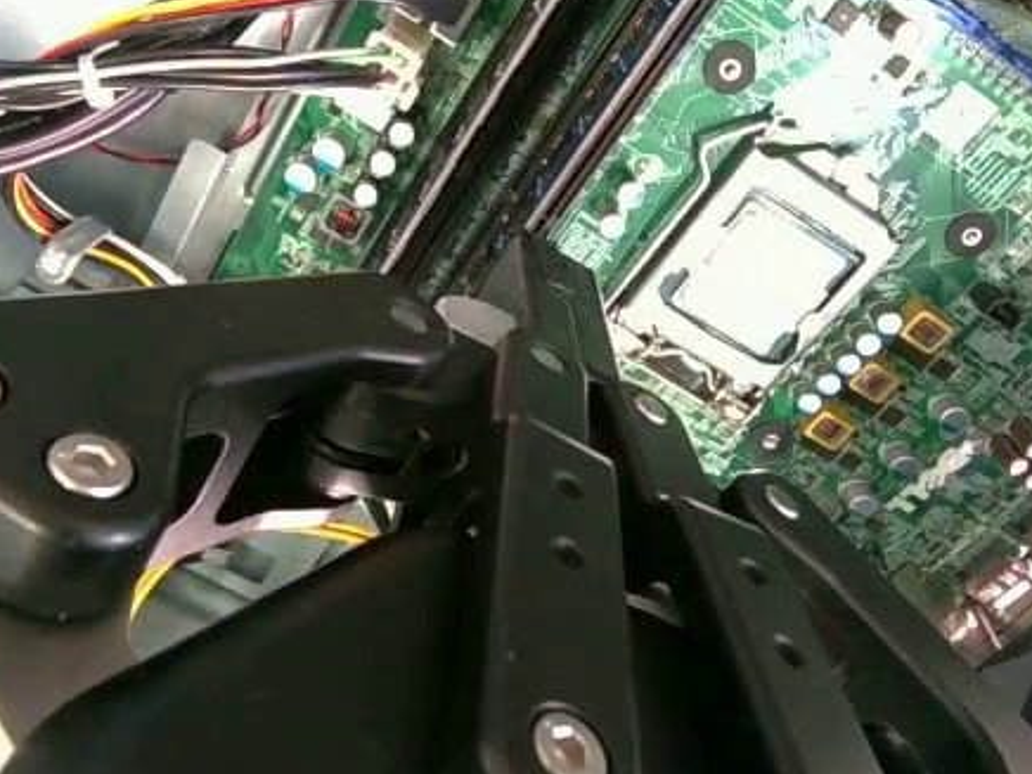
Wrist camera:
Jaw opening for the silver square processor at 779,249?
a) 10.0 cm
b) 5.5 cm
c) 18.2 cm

b

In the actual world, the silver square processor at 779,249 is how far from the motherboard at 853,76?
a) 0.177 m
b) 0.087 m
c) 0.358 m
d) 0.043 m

d

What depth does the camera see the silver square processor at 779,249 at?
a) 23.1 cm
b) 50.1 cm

a

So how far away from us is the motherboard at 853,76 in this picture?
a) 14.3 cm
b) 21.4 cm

b

